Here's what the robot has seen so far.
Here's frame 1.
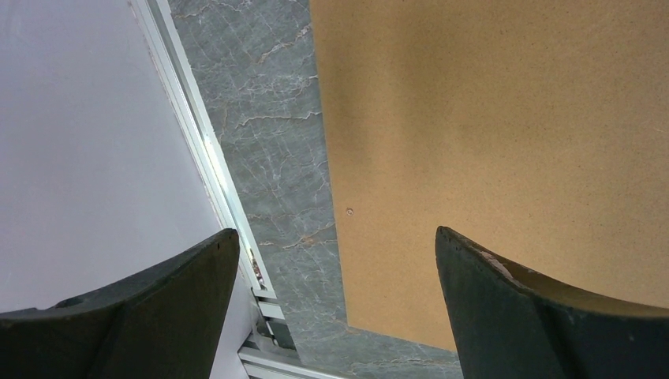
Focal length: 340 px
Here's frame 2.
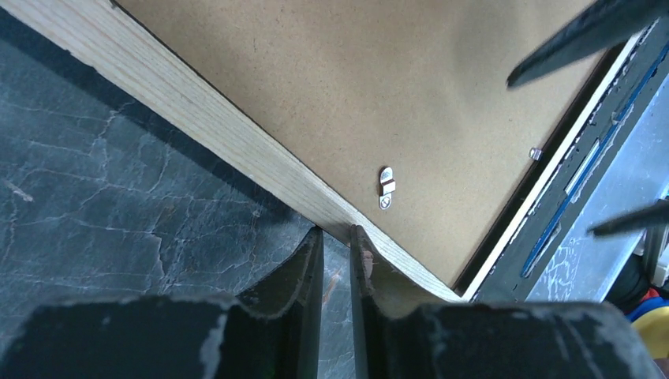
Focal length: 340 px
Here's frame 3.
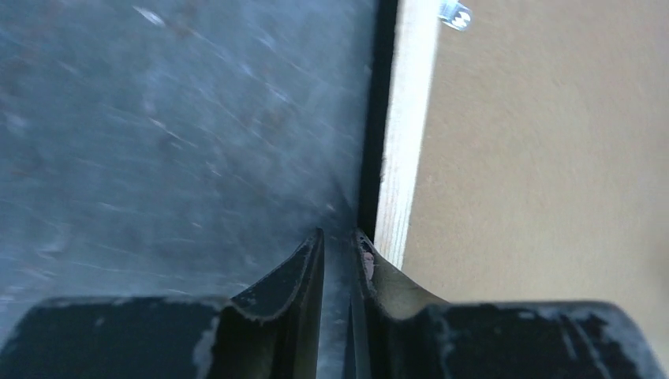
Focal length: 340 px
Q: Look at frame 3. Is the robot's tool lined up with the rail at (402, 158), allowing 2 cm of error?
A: No.
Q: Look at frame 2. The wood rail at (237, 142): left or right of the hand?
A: left
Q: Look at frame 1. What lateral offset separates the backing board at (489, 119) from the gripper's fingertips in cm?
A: 7.9 to the right
